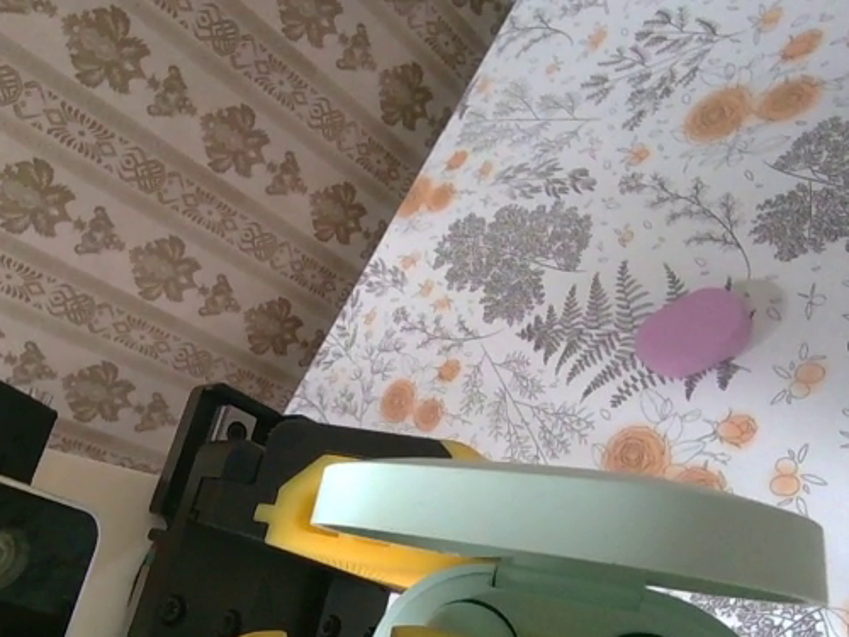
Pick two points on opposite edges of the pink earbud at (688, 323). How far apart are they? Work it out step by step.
True size ≈ 4.4 cm
Edge pixels: (676, 298), (710, 367)
Apparent size = √((710 - 676)² + (367 - 298)²) = 77 px
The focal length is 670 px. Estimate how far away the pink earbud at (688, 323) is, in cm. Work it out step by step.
Distance = focal length · true size / apparent size = 670 · 4.4 / 77 = 38.3 cm
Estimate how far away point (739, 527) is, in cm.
6.0
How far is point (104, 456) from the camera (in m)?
0.696
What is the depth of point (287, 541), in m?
0.126
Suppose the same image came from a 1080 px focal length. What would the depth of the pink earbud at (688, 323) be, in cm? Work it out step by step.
Distance = focal length · true size / apparent size = 1080 · 4.4 / 77 = 61.7 cm
